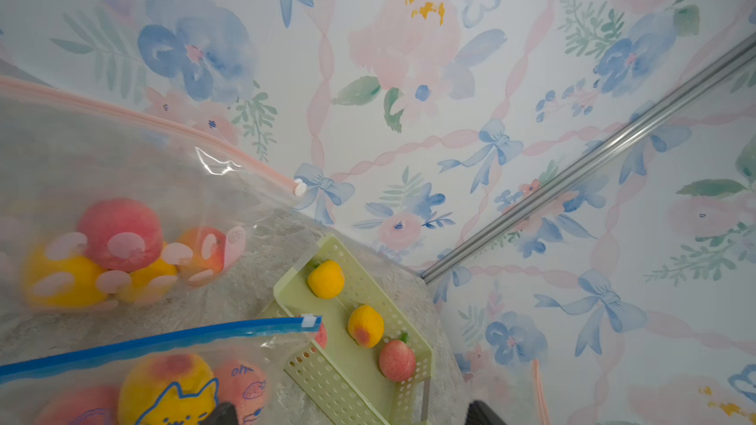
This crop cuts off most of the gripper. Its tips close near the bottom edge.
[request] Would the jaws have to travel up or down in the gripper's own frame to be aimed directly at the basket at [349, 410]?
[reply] down
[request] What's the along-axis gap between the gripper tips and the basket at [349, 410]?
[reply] 19.3 cm
